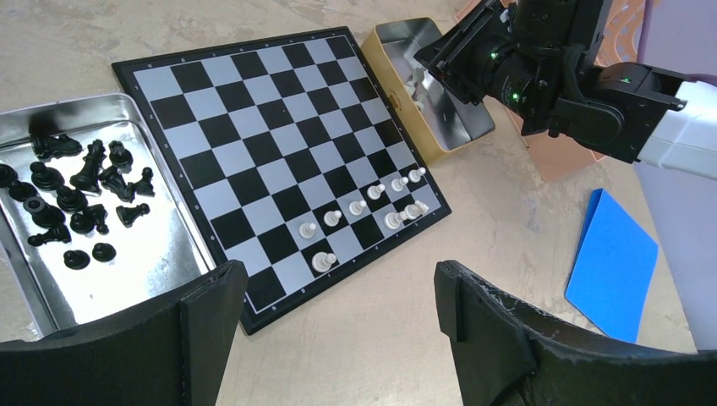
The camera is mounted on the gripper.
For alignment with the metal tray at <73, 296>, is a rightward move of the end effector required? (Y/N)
N
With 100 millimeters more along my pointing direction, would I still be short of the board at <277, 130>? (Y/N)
Y
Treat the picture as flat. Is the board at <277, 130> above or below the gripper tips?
In the picture, the board at <277, 130> is above the gripper tips.
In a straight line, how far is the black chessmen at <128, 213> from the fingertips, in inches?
It's 10.1 inches.
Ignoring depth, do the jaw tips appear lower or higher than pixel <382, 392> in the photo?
The jaw tips are higher in the photo.
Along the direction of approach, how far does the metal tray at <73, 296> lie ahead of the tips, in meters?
Something like 0.057 meters.
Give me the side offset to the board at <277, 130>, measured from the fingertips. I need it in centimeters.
8.4 centimeters to the left or so.
